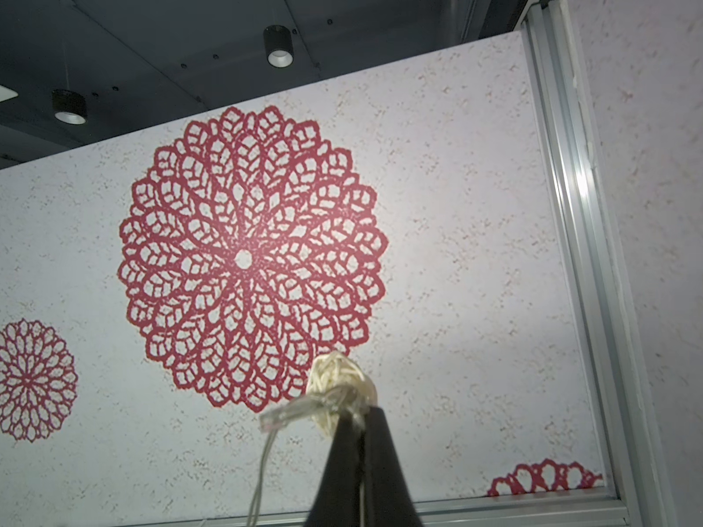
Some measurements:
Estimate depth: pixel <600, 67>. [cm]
27.4

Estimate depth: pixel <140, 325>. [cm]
43.2

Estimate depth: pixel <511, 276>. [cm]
35.1

